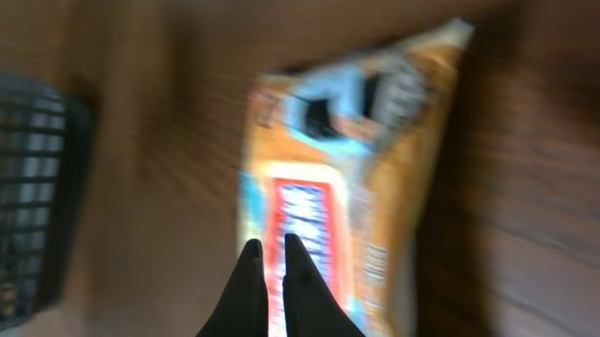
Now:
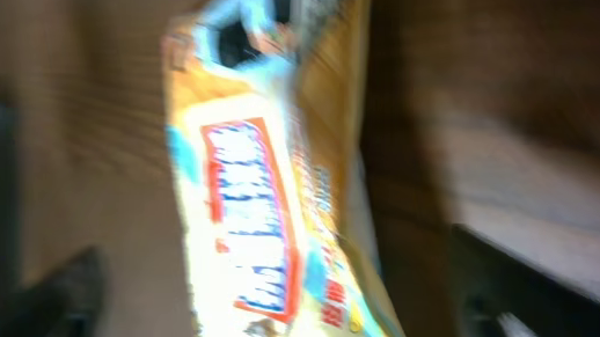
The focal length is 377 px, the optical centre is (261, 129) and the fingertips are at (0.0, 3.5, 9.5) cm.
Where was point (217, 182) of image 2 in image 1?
[277, 230]
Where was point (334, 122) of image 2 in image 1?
[396, 209]
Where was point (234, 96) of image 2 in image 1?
[310, 162]
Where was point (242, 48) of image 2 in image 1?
[324, 124]
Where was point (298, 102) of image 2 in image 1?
[367, 184]
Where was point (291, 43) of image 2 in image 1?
[369, 134]
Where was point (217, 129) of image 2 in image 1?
[287, 185]
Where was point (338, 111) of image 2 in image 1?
[402, 200]
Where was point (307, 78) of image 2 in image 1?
[379, 166]
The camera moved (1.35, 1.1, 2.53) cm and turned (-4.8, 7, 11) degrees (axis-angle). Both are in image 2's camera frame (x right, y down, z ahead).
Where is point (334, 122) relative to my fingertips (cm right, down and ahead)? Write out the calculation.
Same point in image 1: (396, 209)
Lens distortion: small
With the camera's turn undone = (396, 209) rotated by (4.8, -7, -11) degrees = (354, 153)
Disparity in y = 153 − 122 = 31 px
Pixels from centre = 153 − 129 = 24 px
Depth = (focal length × move down − pixels from centre × move ahead) ÷ disparity = (377 × 1.1 − 24 × 2.53) ÷ 31 = (414.7 − 60.72) ÷ 31 = 353.98 ÷ 31 = 11.4 cm
Right of the camera = (x − centre x) × depth ÷ focal length = (334 − 261) × 11.4 ÷ 377 = 2.2 cm
Down from the camera = (y − centre y) × depth ÷ focal length = (122 − 129) × 11.4 ÷ 377 = -0.2 cm
From the fingertips = (right, down, depth) − fingertips = (2.2, -0.2, 11.4) − (0.0, 3.5, 9.5) = (2.2, -3.7, 1.9) cm
Would the fingertips close on that exact spot? no
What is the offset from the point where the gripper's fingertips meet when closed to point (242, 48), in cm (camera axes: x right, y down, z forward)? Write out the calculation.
Same point in image 1: (324, 124)
Lens distortion: small
With the camera's turn undone = (324, 124) rotated by (4.8, -7, -11) degrees = (273, 85)
Disparity in y = 85 − 48 = 37 px
Pixels from centre = 85 − 129 = -44 px
Depth = (focal length × move down − pixels from centre × move ahead) ÷ disparity = (377 × 1.1 − (-44) × 2.53) ÷ 37 = (414.7 − (-111.32)) ÷ 37 = 526.02 ÷ 37 = 14.2 cm
Right of the camera = (x − centre x) × depth ÷ focal length = (242 − 261) × 14.2 ÷ 377 = -0.7 cm
Down from the camera = (y − centre y) × depth ÷ focal length = (48 − 129) × 14.2 ÷ 377 = -3.1 cm
From the fingertips = (right, down, depth) − fingertips = (-0.7, -3.1, 14.2) − (0.0, 3.5, 9.5) = (-0.7, -6.6, 4.7) cm
Would the fingertips close on that exact spot? no
